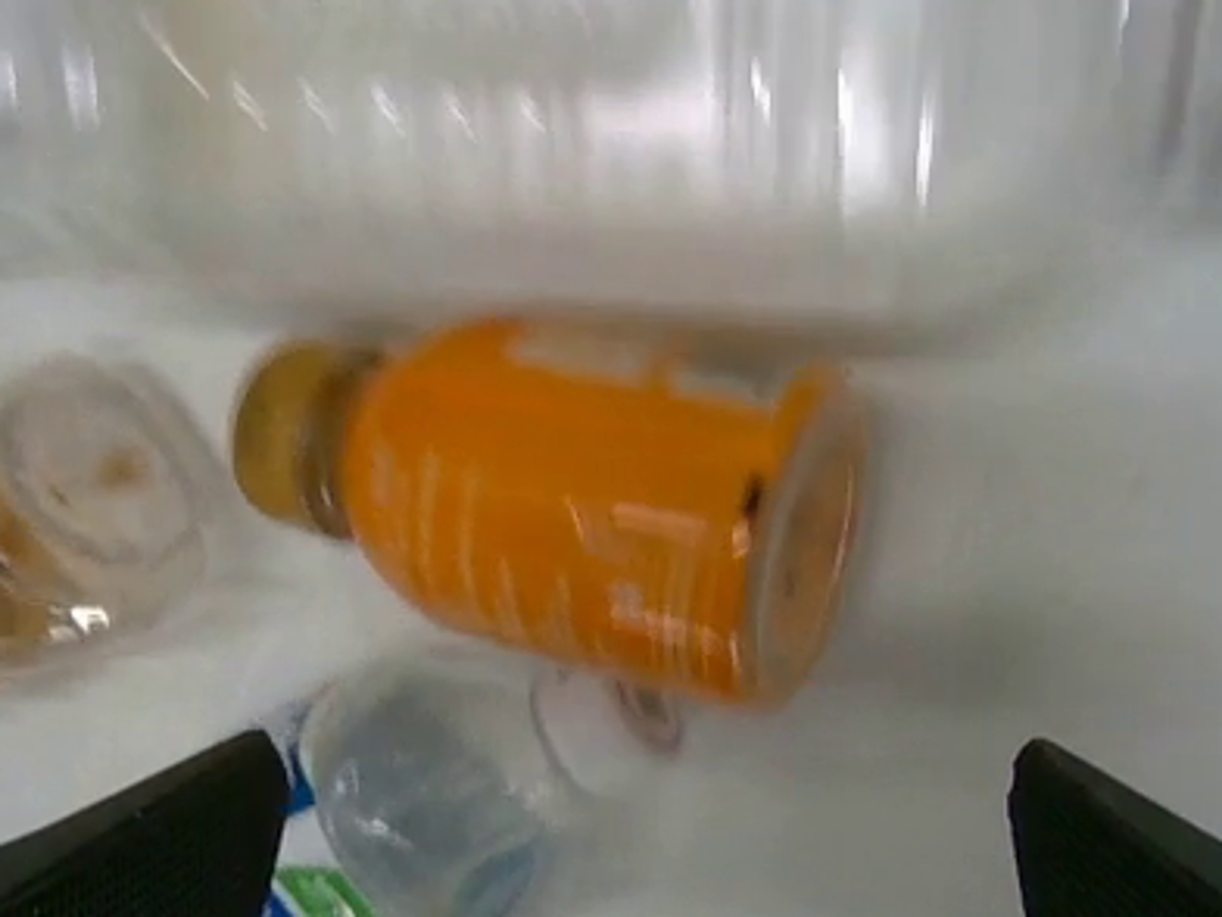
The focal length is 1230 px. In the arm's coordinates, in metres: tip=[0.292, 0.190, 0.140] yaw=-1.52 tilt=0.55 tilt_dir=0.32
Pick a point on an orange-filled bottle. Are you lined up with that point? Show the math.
Orange-filled bottle: at (593, 497)
Where the gripper would land: (708, 620)
Error right in the image ≈ -0.020 m
Error up in the image ≈ 0.017 m
Image right, in the arm's axes = (cos(yaw), sin(yaw)) = (cos(-1.52), sin(-1.52)) = (0.051, -0.999)
Image up, in the arm's axes = (-sin(yaw), cos(yaw)) = (0.999, 0.051)
Move = error right · image right + error up · image up = -0.020 · (0.051, -0.999) + 0.017 · (0.999, 0.051) = (0.016, 0.021) m
New position = tip + move = (0.292, 0.190) + (0.016, 0.021) = (0.308, 0.211) m
Distance to move = √(0.016² + 0.021²) = 0.026 m
Lined up (within 0.02 m)? 0.026 ≥ 0.02, so no
